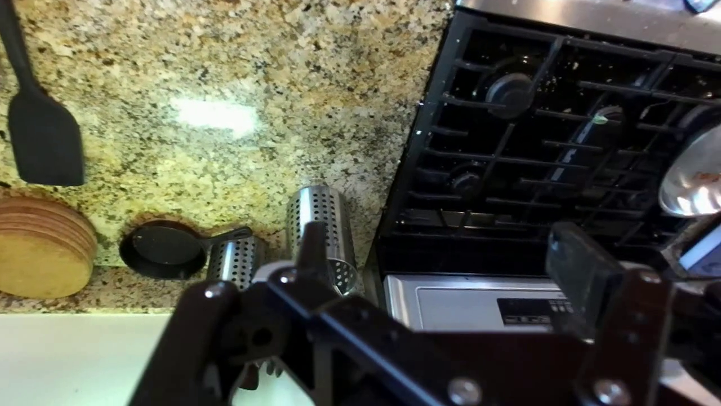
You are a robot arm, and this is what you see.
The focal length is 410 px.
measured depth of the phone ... not in frame
